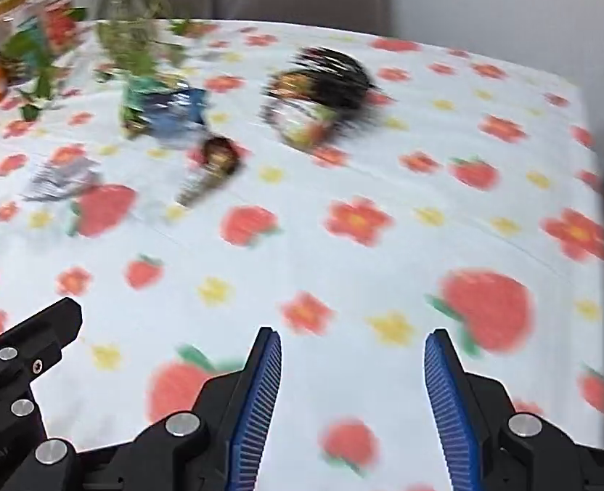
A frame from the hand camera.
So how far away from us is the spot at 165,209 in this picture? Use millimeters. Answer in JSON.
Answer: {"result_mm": 424}
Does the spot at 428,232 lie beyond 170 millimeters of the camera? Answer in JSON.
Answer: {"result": true}
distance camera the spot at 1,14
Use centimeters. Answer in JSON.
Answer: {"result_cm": 61.1}
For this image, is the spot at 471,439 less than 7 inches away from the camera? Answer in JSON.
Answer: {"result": true}
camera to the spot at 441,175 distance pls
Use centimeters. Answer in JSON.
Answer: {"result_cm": 43.1}
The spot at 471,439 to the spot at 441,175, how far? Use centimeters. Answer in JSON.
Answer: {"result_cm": 38.8}
